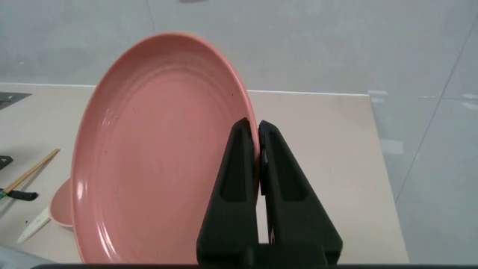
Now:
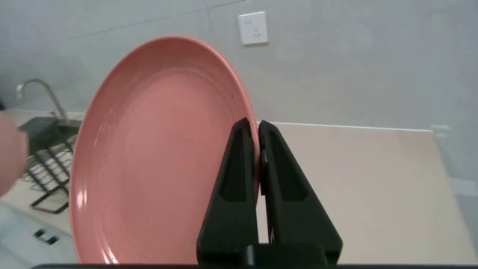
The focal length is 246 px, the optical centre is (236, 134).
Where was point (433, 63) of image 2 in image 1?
[371, 26]
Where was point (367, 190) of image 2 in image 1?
[305, 156]
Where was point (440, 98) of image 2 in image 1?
[376, 63]
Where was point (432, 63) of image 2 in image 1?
[371, 26]
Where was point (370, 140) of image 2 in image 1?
[312, 106]
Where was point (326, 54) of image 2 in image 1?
[269, 13]
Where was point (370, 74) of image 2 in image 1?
[313, 37]
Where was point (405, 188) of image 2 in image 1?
[341, 152]
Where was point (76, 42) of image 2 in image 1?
out of view
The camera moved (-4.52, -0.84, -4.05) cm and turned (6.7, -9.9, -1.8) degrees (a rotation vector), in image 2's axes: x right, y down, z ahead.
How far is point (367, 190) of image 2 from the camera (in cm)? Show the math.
Match in image 1: (305, 156)
Lens distortion: small
Without the rotation = (305, 156) rotated by (-6.7, 9.9, 1.8) degrees = (354, 191)
Disparity in x = 354 - 367 = -13 px
Pixels from centre = 354 - 236 = 118 px
Depth = (focal length × move right - pixels from centre × move ahead) / disparity = (246 × (-4.52) - 118 × (-4.05)) / (-13) = (-1111.92 - (-477.9)) / (-13) = -634.02 / (-13) = 48.8 cm
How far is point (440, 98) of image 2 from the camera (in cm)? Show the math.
Match in image 1: (376, 63)
Lens distortion: small
Without the rotation = (376, 63) rotated by (-6.7, 9.9, 1.8) degrees = (436, 92)
Disparity in y = 92 - 98 = -6 px, too small to triangulate
Depth ≈ 58.4 cm
